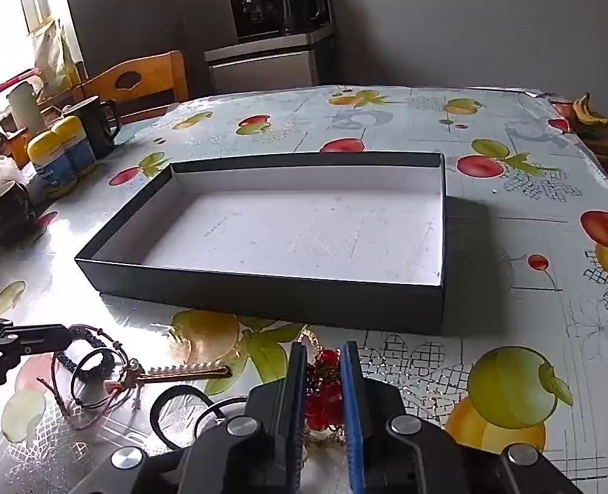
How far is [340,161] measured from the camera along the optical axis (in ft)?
1.130

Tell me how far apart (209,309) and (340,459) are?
146 mm

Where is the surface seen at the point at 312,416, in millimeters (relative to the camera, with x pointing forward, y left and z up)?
(114, -3, -56)

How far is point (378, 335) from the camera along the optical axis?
22.1 centimetres

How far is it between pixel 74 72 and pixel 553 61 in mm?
1709

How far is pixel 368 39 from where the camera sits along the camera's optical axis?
4.278ft

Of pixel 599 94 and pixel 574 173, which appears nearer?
pixel 574 173

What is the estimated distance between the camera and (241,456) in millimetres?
65

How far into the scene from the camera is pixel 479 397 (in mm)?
173

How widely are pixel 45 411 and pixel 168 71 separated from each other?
2.787 ft

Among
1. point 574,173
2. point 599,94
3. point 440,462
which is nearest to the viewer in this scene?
point 440,462

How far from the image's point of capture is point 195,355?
23.4cm

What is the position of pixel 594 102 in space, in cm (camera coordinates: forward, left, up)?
(110.1, -117.3, 61.4)

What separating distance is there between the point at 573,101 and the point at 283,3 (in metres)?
1.191

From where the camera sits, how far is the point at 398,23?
1.225 m

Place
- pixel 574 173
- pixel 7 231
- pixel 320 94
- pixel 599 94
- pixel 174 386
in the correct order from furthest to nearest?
pixel 599 94 > pixel 320 94 > pixel 7 231 > pixel 574 173 > pixel 174 386

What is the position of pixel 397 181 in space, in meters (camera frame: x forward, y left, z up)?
(0.335, -0.086, 0.061)

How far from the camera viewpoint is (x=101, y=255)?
31.2 cm

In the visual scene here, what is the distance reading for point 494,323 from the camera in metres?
0.209

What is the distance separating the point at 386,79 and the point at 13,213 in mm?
1375

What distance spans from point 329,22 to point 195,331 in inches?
55.56

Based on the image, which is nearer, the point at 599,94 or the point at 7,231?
the point at 7,231

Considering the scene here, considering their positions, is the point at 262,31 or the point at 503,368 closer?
the point at 503,368
